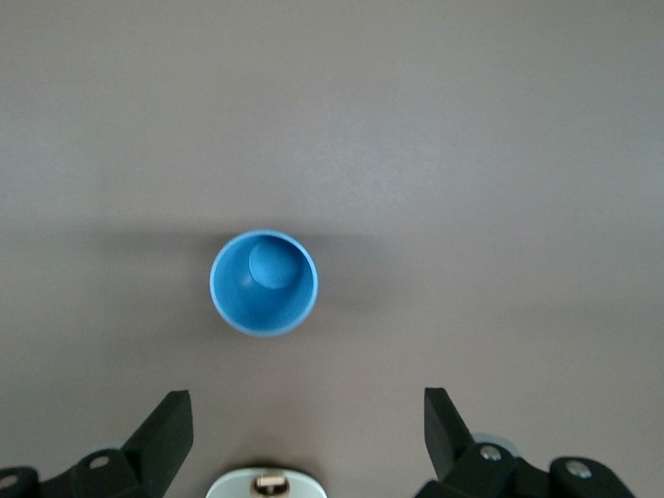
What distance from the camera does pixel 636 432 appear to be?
465 mm

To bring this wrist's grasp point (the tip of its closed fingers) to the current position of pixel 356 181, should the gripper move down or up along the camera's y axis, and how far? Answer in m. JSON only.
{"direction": "up", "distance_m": 0.131}

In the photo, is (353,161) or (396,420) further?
(396,420)

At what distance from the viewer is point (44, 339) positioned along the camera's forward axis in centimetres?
41.3

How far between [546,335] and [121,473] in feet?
1.480

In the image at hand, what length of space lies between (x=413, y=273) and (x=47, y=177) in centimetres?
38.1

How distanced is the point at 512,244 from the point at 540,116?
13.5 centimetres

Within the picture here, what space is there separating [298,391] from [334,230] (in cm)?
18.0

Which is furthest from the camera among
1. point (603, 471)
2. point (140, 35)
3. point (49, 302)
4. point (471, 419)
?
point (471, 419)

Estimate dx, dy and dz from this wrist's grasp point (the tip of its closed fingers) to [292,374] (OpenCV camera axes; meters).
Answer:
(-0.035, 0.074, 0.270)

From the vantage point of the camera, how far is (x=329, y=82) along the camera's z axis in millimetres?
396

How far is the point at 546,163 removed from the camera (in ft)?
1.373

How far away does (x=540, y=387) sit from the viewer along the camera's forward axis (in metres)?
0.451

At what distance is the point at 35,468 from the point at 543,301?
580mm

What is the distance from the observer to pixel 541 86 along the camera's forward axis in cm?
40.8

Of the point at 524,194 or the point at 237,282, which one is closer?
the point at 237,282

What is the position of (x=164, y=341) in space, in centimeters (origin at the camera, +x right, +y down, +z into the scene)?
(-17.9, 9.6, 42.1)

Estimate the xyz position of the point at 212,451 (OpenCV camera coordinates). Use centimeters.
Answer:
(-13.5, 22.2, 43.9)

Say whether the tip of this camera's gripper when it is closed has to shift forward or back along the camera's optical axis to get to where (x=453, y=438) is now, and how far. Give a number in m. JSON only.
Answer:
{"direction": "back", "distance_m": 0.049}

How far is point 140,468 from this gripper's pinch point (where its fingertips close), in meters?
0.068

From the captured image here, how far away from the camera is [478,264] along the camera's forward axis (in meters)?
0.429

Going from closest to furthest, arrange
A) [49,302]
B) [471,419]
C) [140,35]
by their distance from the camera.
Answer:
[140,35] < [49,302] < [471,419]

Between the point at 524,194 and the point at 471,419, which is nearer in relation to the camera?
the point at 524,194

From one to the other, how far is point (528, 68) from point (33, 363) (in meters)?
0.595

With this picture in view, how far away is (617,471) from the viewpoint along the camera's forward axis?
1.544ft

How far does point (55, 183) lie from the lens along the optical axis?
394 mm

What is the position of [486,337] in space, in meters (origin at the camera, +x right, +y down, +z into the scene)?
(0.166, 0.096, 0.440)
